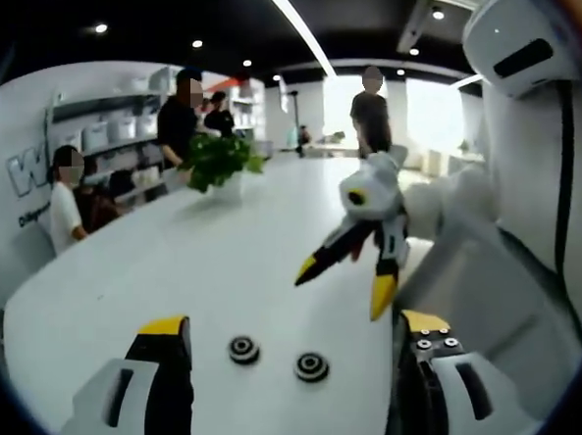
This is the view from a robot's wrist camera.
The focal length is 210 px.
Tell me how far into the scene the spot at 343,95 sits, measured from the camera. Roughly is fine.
About 444 cm.

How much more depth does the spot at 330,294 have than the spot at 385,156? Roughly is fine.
About 11 cm.

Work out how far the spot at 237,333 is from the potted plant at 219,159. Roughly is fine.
About 63 cm.

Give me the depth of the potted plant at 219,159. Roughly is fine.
About 73 cm.

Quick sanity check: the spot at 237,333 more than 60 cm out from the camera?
No.

